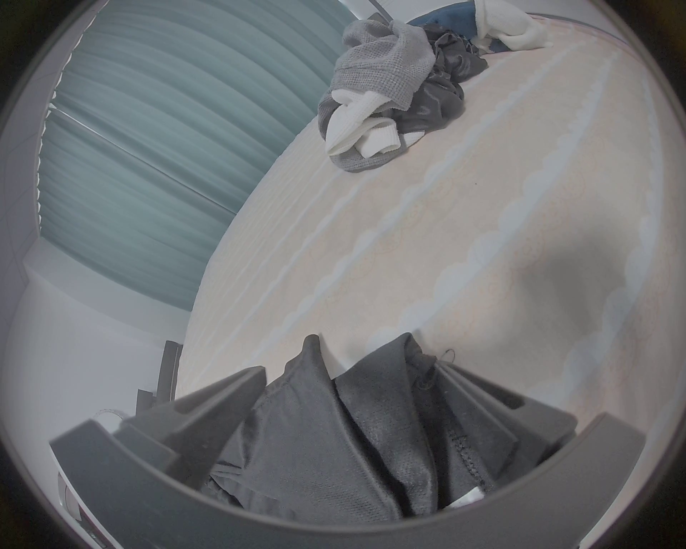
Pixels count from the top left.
distance from camera to the spot at pixel [225, 196] (cm) = 122
distance from camera to the spot at pixel [488, 130] (cm) = 11
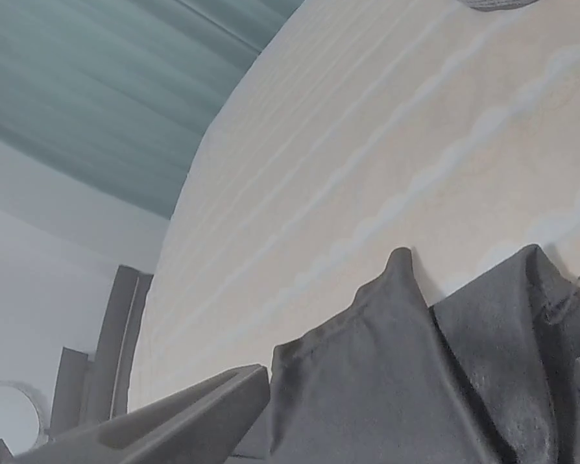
distance from camera to the spot at pixel [207, 349] (cm) = 47
distance from camera to the spot at pixel [441, 193] (cm) = 18
